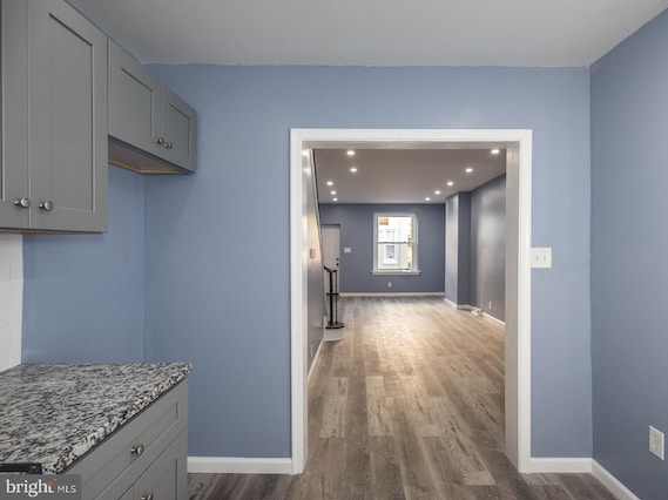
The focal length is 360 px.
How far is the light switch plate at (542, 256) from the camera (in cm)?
229.1
